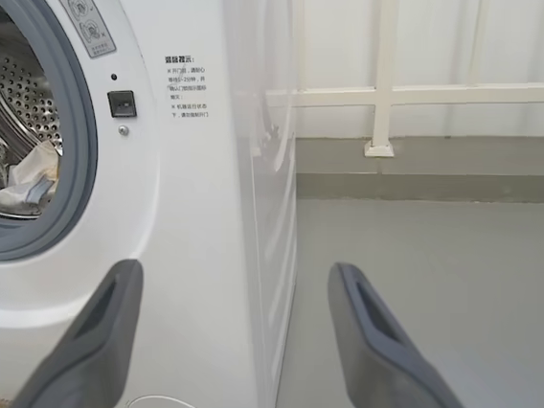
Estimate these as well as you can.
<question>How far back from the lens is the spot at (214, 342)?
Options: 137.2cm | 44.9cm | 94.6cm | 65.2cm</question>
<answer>44.9cm</answer>
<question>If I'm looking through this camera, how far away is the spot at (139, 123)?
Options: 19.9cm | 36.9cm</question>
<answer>36.9cm</answer>
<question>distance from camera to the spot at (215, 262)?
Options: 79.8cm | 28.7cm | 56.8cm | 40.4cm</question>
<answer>40.4cm</answer>
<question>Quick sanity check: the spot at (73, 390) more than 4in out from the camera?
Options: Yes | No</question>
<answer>No</answer>
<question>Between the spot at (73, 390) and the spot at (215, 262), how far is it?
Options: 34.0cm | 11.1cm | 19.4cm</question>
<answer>34.0cm</answer>
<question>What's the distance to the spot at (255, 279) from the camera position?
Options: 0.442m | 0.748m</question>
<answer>0.442m</answer>
